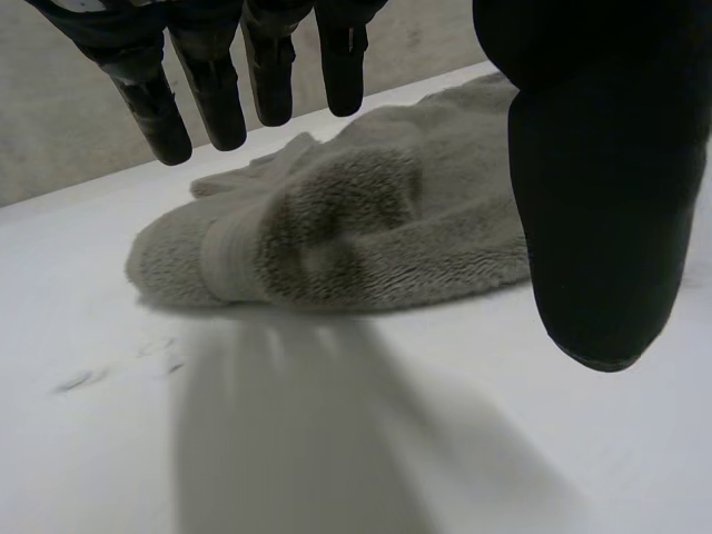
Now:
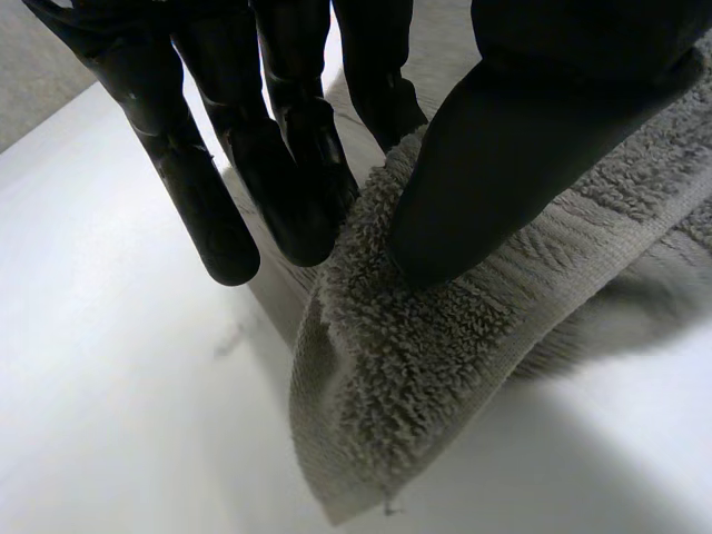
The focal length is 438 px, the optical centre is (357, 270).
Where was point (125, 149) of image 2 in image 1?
[124, 216]
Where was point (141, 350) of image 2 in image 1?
[7, 371]
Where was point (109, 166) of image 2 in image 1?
[104, 225]
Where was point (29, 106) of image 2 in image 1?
[83, 166]
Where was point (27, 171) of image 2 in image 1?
[48, 213]
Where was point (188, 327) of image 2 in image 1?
[55, 362]
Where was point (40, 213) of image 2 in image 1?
[31, 245]
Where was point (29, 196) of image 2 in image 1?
[34, 231]
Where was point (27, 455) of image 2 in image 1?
out of view
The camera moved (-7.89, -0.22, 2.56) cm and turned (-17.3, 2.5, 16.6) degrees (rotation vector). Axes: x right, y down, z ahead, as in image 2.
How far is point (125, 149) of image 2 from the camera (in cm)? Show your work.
Same point in image 1: (124, 216)
Lens distortion: small
Without the rotation = (124, 216) rotated by (17.3, -2.5, -16.6) degrees = (57, 152)
Shift in x = 57 - 125 = -68 px
Pixels from centre = 57 - 357 = -300 px
Depth = (focal length * move right - pixels from centre * move ahead) / shift = (438 * (-7.89) - (-300) * 2.56) / (-68) = (-3455.82 - (-768)) / (-68) = -2687.82 / (-68) = 39.5 cm
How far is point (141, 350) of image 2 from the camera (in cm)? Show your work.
Same point in image 1: (7, 371)
Lens distortion: small
Without the rotation = (7, 371) rotated by (17.3, -2.5, -16.6) degrees = (20, 336)
Shift in x = 20 - 141 = -121 px
Pixels from centre = 20 - 357 = -337 px
Depth = (focal length * move right - pixels from centre * move ahead) / shift = (438 * (-7.89) - (-337) * 2.56) / (-121) = (-3455.82 - (-862.72)) / (-121) = -2593.1 / (-121) = 21.4 cm
